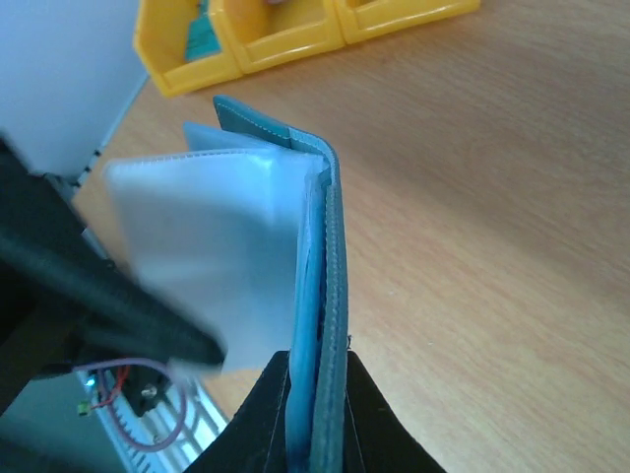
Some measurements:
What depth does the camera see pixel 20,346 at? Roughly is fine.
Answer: I'd say 5 in.
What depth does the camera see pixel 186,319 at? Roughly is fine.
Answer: I'd say 4 in.
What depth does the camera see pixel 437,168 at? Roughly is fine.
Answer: I'd say 13 in.
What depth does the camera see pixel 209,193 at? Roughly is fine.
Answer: I'd say 5 in.
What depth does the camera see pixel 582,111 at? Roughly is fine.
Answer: I'd say 11 in.
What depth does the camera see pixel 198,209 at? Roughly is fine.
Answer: I'd say 5 in.
